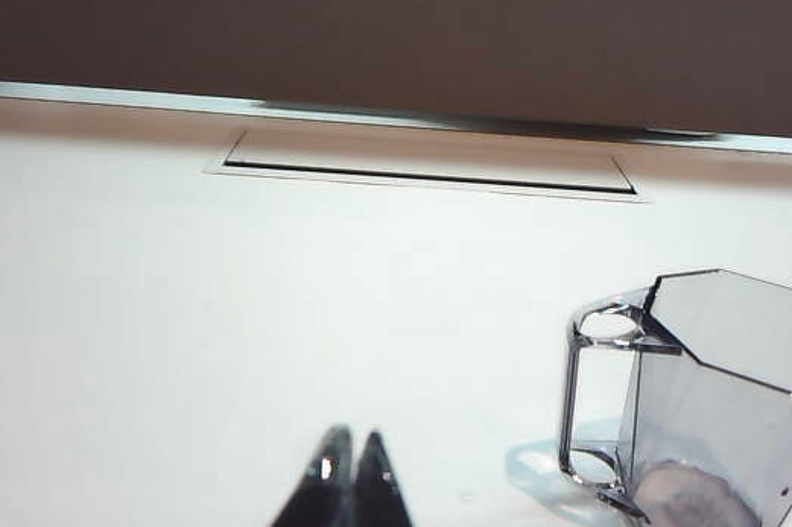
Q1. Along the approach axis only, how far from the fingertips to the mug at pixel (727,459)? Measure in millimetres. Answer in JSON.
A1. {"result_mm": 104}

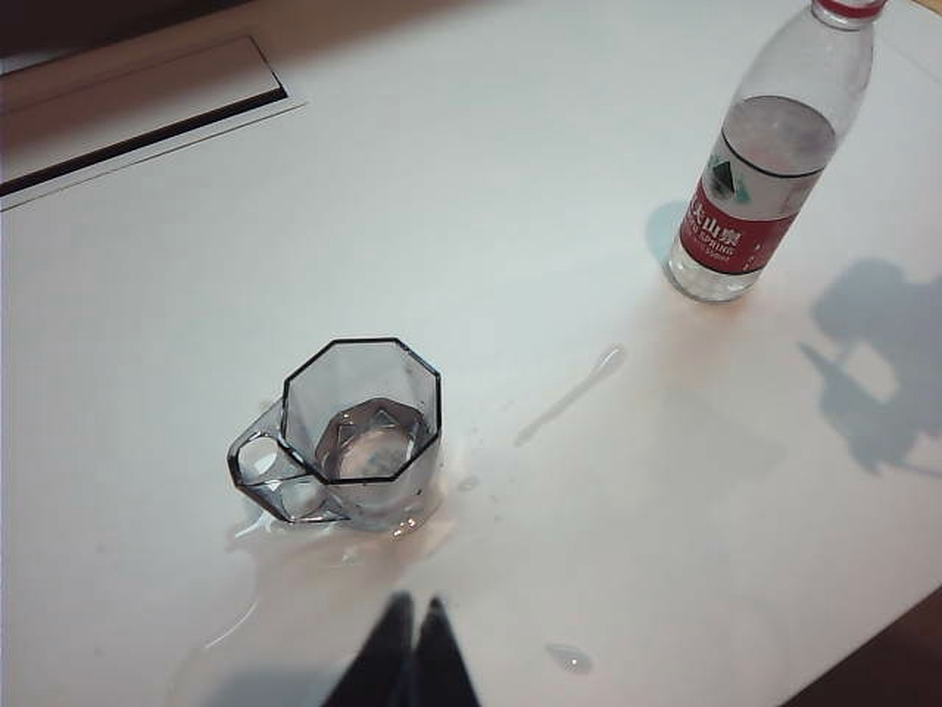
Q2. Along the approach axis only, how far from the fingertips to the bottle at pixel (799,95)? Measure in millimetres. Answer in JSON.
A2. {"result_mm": 300}

